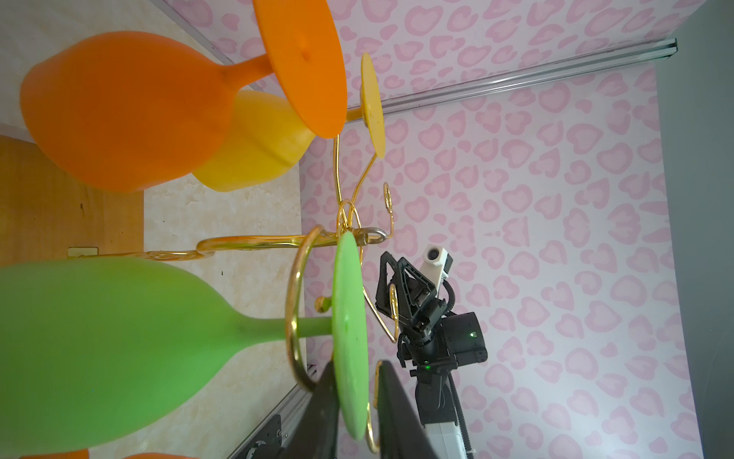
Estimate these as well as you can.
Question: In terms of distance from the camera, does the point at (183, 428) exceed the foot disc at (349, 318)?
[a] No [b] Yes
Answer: b

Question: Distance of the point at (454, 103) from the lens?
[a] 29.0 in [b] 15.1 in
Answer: a

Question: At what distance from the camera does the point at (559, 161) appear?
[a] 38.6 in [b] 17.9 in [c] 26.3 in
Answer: c

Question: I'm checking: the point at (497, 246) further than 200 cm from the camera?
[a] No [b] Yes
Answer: a

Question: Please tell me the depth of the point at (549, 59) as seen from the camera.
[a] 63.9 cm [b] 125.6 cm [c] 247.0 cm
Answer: a

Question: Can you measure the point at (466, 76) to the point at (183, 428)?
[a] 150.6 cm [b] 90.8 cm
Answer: b

